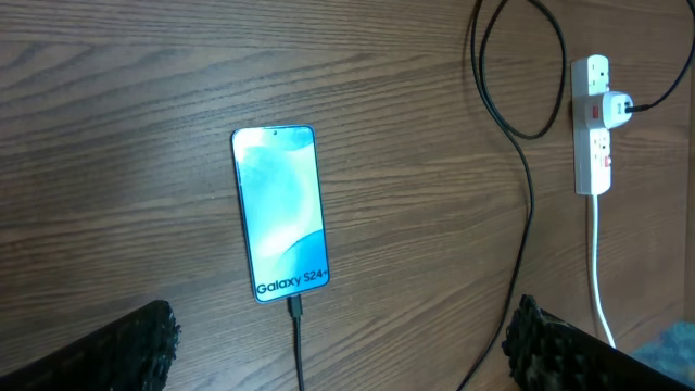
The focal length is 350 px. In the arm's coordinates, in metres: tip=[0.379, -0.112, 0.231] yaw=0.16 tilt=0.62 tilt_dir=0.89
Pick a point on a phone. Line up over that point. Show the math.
Phone: at (274, 150)
Going straight down, the gripper lands at: (216, 218)
Error right in the picture ≈ 0.047 m
Error up in the picture ≈ 0.060 m
Picture right, in the arm's axes = (cos(yaw), sin(yaw)) = (cos(0.16), sin(0.16)) = (0.987, 0.159)
Picture up, in the arm's axes = (-sin(yaw), cos(yaw)) = (-0.159, 0.987)
Move = error right · picture right + error up · picture up = 0.047 · (0.987, 0.159) + 0.060 · (-0.159, 0.987) = (0.037, 0.067) m
New position = tip + move = (0.379, -0.112) + (0.037, 0.067) = (0.416, -0.045) m
Distance to move = √(0.037² + 0.067²) = 0.077 m
Lined up to begin with (within 0.02 m)? 0.077 ≥ 0.02, so no
